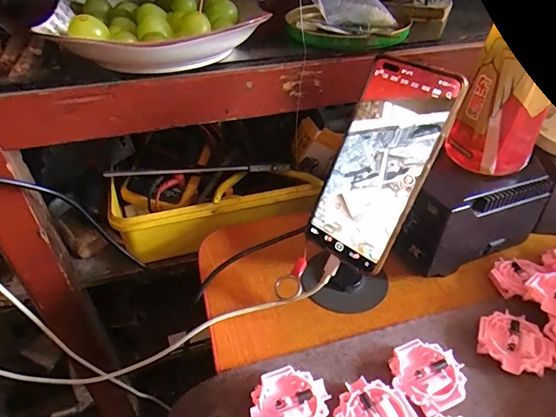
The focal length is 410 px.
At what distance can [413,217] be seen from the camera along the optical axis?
38.3cm

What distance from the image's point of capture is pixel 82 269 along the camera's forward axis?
0.497m

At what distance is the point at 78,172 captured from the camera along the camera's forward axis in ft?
1.918

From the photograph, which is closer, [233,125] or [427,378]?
[427,378]

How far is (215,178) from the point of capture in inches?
21.45

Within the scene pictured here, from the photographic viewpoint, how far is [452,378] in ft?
0.980

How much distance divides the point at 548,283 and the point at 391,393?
0.176m

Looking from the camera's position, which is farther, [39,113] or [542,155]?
[542,155]

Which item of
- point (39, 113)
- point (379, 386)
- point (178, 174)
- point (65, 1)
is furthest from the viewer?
point (178, 174)

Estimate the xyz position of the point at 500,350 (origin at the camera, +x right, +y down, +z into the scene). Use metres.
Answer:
(0.175, 0.112, 0.320)

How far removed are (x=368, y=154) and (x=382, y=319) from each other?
0.482 feet

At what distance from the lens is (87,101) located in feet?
1.131

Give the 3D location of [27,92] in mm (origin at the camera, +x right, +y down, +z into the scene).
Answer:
(-203, -94, 330)

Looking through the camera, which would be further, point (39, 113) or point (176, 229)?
point (176, 229)

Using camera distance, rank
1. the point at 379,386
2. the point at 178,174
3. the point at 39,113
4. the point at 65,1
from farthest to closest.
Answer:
the point at 178,174 > the point at 65,1 > the point at 39,113 > the point at 379,386

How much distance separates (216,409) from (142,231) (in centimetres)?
23.4

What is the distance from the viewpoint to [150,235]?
1.549 feet

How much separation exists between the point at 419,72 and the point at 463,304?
0.693 feet

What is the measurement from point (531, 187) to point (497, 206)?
47 millimetres

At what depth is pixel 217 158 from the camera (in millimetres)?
563

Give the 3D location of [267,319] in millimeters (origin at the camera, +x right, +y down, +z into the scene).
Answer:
(-9, 100, 365)

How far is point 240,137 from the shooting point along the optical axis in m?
0.549

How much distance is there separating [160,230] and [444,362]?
32.2 cm
